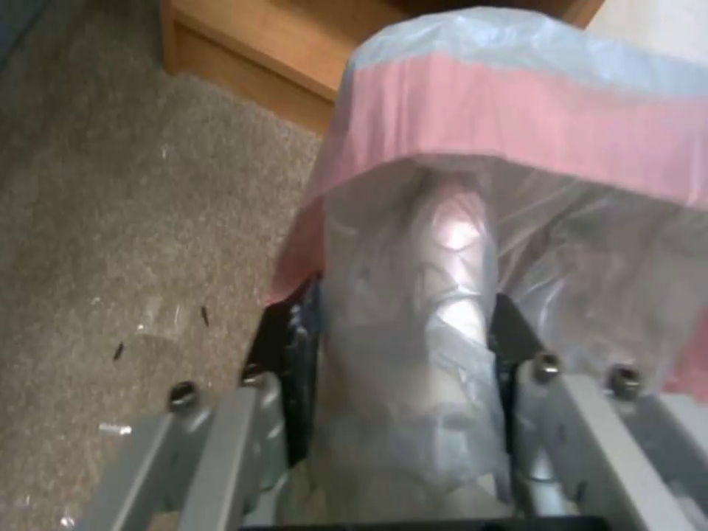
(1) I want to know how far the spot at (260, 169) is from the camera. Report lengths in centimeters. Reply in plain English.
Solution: 43.8 cm, roughly.
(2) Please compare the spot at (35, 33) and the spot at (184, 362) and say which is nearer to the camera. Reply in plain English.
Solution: That's the spot at (184, 362).
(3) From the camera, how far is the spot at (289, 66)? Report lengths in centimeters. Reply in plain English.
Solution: Somewhere near 42.1 cm.
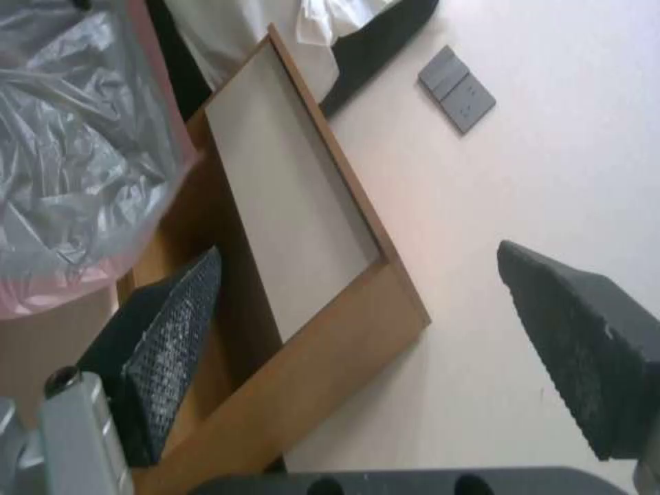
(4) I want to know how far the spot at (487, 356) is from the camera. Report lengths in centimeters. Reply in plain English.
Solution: 62.3 cm, roughly.
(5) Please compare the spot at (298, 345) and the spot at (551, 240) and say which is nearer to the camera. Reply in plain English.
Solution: That's the spot at (298, 345).
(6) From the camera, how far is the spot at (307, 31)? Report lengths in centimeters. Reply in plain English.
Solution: Somewhere near 68.4 cm.
